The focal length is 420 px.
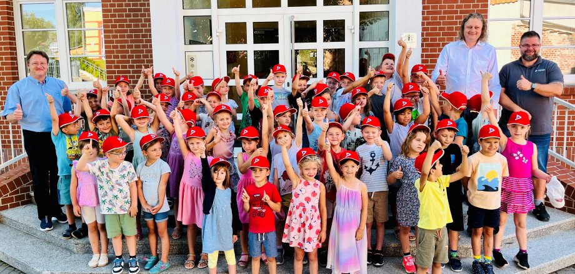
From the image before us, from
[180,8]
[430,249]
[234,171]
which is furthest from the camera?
[180,8]

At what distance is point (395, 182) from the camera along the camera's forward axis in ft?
13.6

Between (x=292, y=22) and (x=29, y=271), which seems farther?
(x=292, y=22)

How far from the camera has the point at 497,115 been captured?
5699 mm

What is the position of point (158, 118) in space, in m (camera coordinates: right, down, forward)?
(-1.49, -0.21, 4.82)

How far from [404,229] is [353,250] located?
25.1 inches

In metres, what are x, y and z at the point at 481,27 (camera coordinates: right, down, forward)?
(2.24, -1.26, 4.81)

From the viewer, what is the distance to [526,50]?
4.80 m

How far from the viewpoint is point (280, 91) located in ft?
17.6

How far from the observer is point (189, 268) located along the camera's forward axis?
4219 mm

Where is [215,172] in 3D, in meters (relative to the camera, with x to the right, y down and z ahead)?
(-0.68, 0.34, 3.93)

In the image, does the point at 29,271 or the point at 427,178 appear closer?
the point at 427,178

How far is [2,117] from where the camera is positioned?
7.80 m

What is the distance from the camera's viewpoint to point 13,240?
5.20m

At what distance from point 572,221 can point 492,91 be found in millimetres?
1912

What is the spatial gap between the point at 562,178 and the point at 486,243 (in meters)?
2.21

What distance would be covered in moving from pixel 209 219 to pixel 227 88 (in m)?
2.02

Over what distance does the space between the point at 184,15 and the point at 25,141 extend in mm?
3298

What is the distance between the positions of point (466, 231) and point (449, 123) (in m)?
1.40

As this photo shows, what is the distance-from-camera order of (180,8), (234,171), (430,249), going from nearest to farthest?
(430,249) < (234,171) < (180,8)

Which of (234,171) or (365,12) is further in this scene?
(365,12)

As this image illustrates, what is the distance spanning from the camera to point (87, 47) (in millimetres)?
7836

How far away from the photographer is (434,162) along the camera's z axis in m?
3.65
